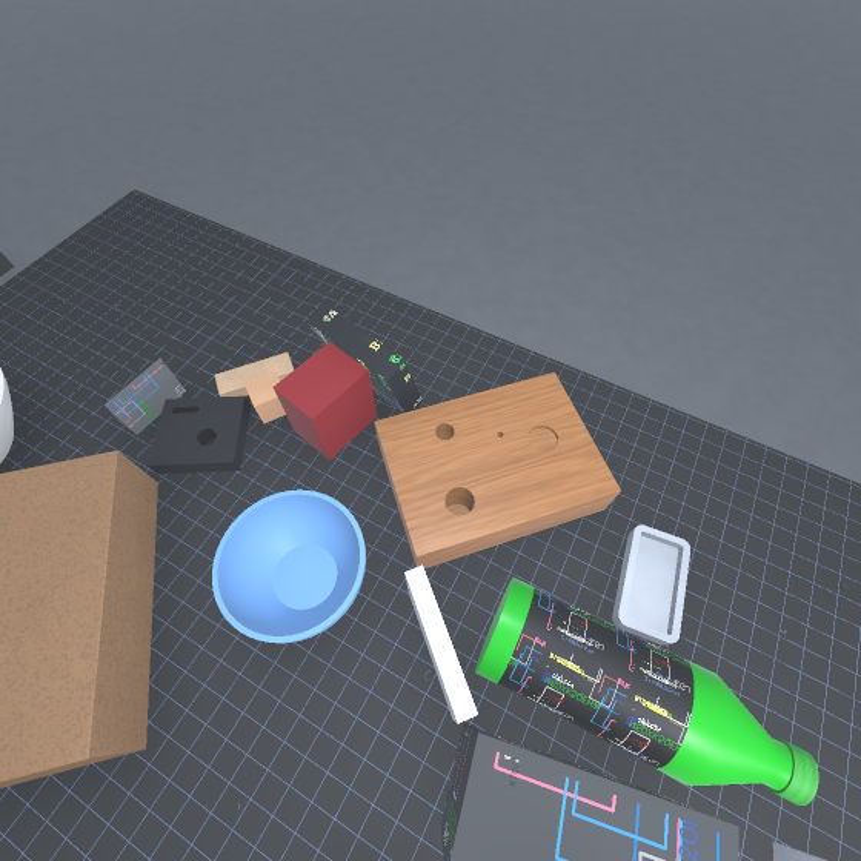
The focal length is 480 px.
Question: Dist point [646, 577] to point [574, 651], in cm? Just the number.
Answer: 11.7

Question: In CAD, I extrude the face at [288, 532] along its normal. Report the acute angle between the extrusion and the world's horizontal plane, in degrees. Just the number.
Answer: 40

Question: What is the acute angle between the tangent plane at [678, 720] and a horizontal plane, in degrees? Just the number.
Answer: 14

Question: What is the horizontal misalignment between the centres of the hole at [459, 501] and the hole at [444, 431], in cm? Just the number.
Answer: 6.2

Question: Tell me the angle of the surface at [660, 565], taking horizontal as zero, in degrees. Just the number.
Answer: 0

